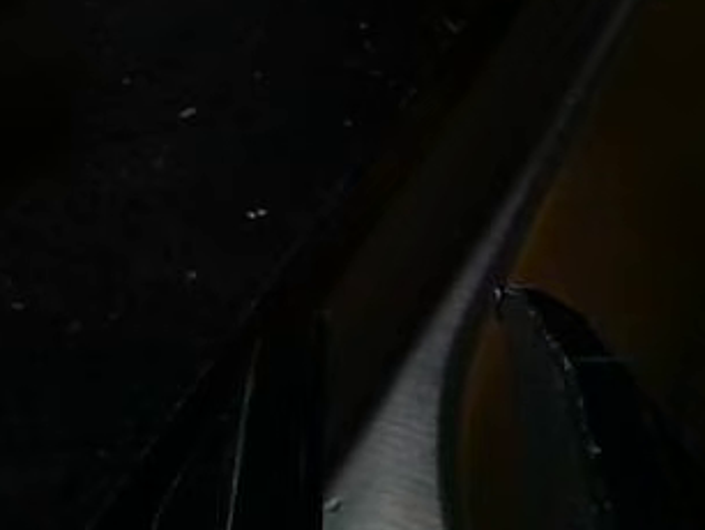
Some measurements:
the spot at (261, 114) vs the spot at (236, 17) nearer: spot at (261, 114)
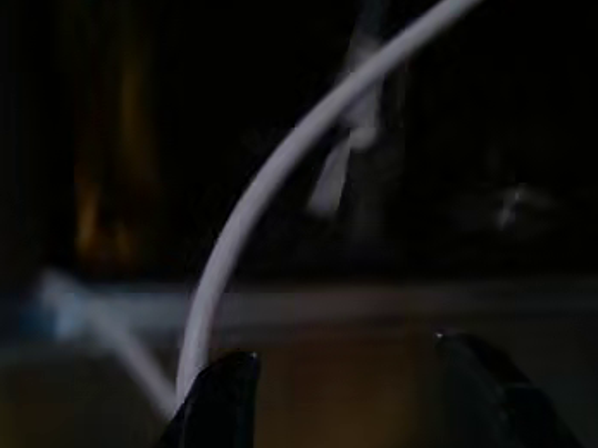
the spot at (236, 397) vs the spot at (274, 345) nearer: spot at (236, 397)
